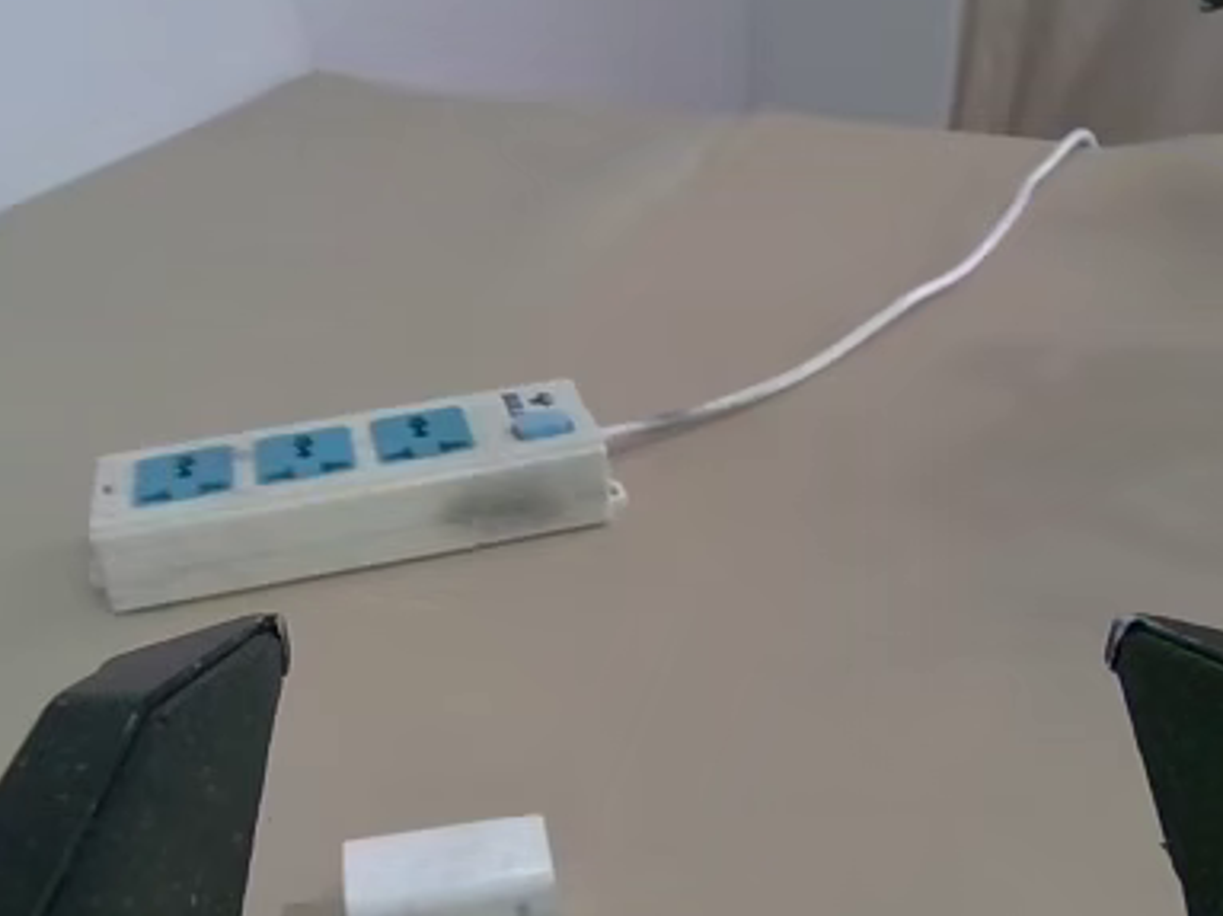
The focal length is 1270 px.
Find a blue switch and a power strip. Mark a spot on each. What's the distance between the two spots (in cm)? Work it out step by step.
Blue switch: at (196, 473), depth ~ 40.7 cm
Power strip: at (458, 473), depth ~ 40.1 cm
Gap across the image ~ 8.6 cm
Depth gap = 40.7 - 40.1 = 0.6 cm
Distance = sqrt(gap across the image**2 + depth gap**2) = sqrt(8.6**2 + 0.6**2) = 8.6 cm
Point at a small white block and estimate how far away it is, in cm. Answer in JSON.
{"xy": [451, 904], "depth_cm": 25.8}
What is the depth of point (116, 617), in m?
0.384
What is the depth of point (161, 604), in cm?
39.1
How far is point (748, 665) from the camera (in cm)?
35.8
